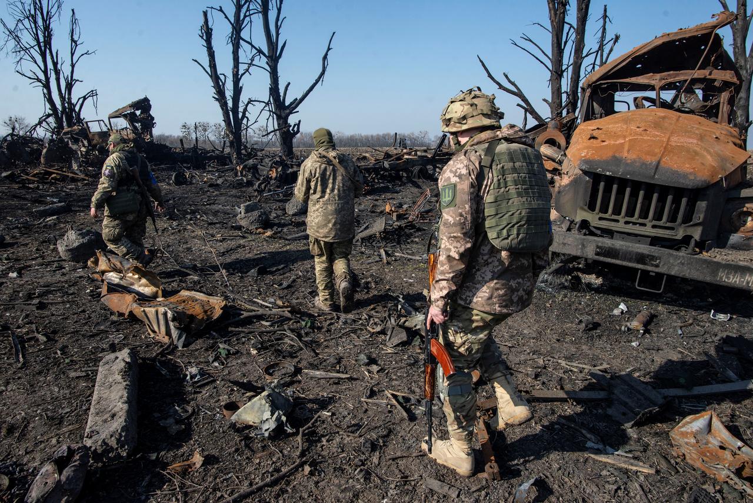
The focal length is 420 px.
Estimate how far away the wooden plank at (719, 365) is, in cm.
365.6
